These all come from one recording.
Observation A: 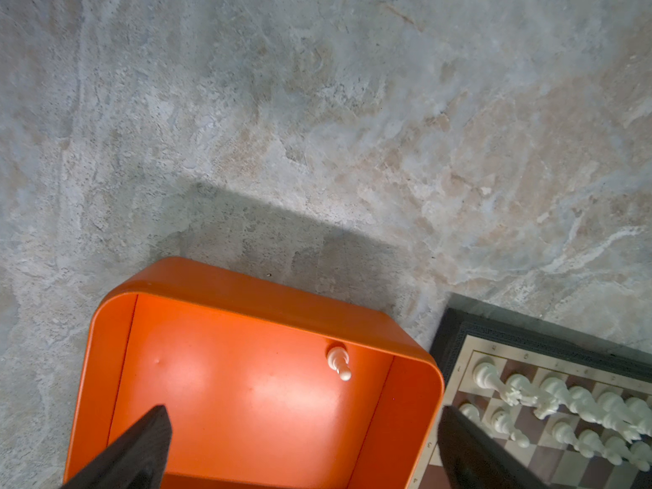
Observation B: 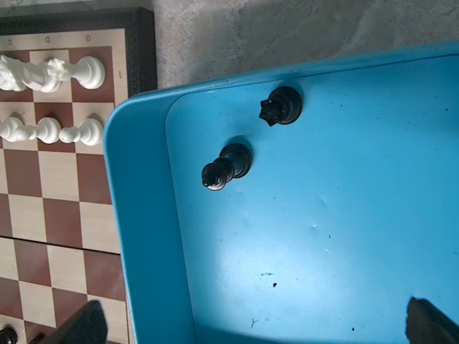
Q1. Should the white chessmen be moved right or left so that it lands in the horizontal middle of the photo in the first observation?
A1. left

